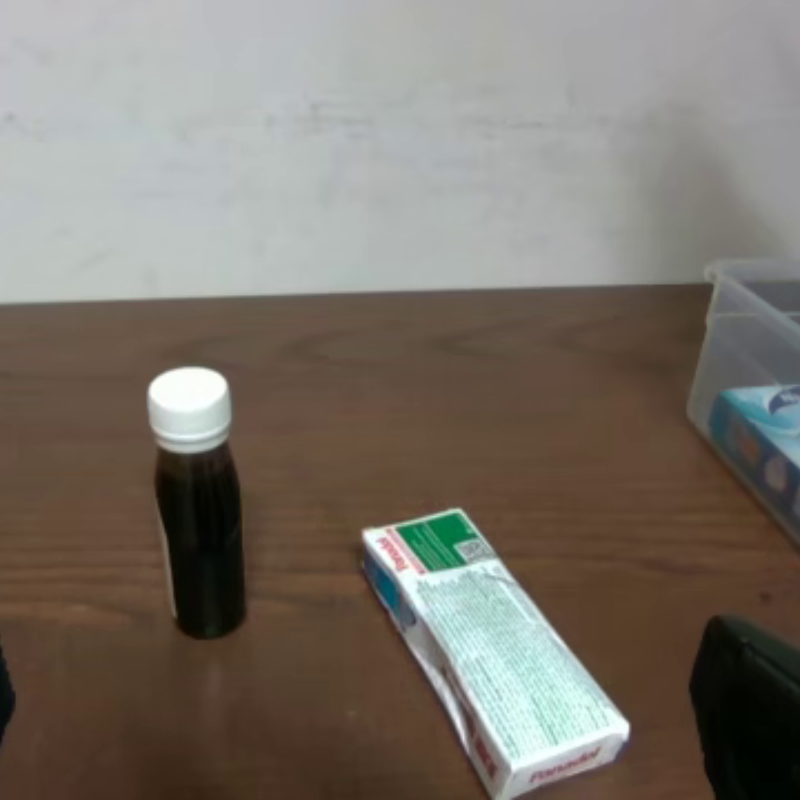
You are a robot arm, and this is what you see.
### With the gripper opened to 0.7 inches, will the small dark bottle fit between the fingers? True or false?
false

